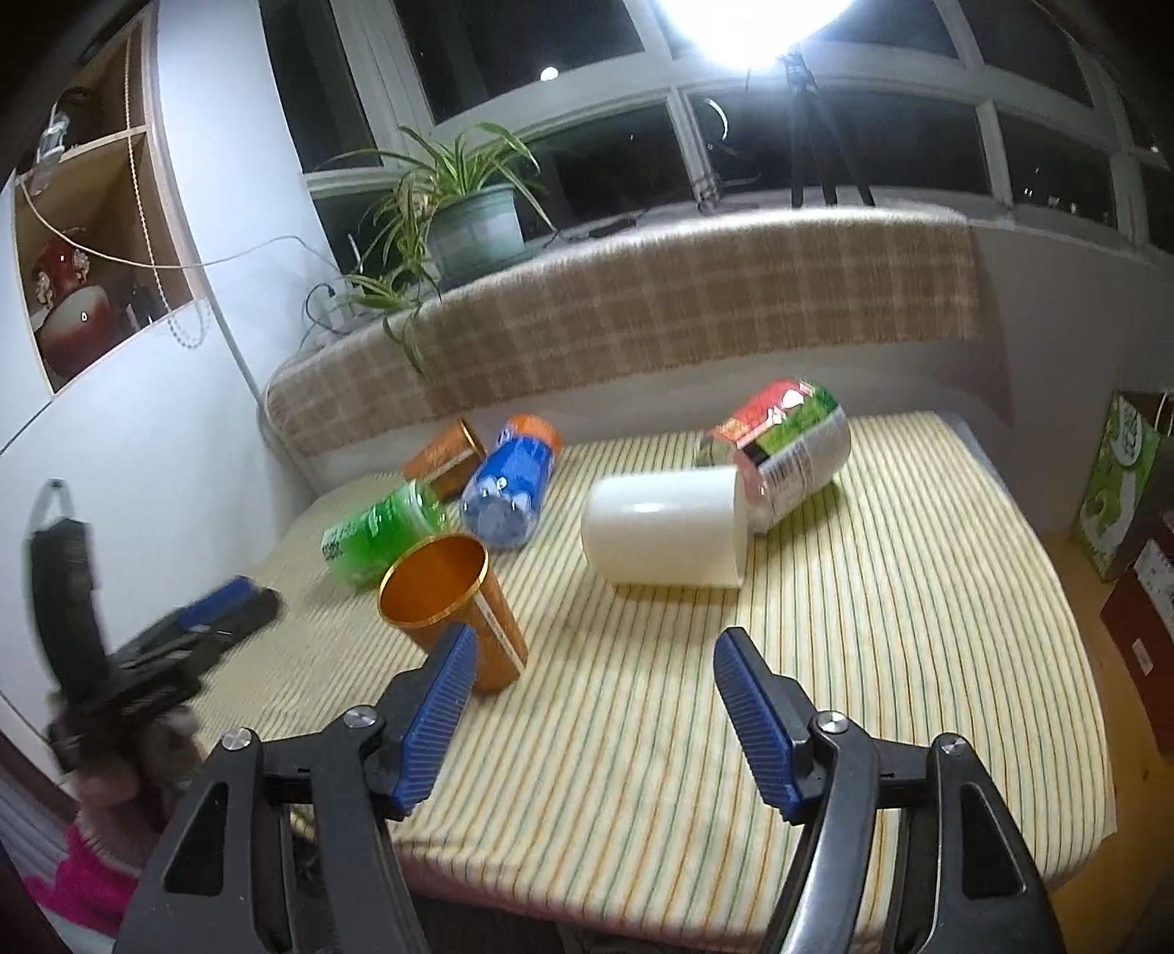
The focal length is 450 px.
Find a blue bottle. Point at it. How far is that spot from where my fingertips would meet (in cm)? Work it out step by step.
Where the fingertips would meet: at (593, 628), depth ≈ 12.9 cm
Blue bottle: at (511, 481), depth ≈ 33.9 cm
Ahead = object depth - fingertip depth = 33.9 - 12.9 = 21.0 cm
Right of the fingertips ≈ -6.1 cm
Down from the fingertips ≈ -5.3 cm
Distance = √(ahead² + right² + down²) = √(21.0² + (-6.1)² + (-5.3)²) = 22.5 cm
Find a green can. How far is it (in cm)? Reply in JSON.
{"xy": [382, 529], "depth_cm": 35.4}
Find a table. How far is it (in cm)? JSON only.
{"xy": [881, 661], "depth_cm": 19.3}
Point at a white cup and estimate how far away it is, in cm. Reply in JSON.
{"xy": [665, 529], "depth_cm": 24.3}
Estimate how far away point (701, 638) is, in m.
0.245
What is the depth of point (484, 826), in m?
0.181
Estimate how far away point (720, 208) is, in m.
0.789
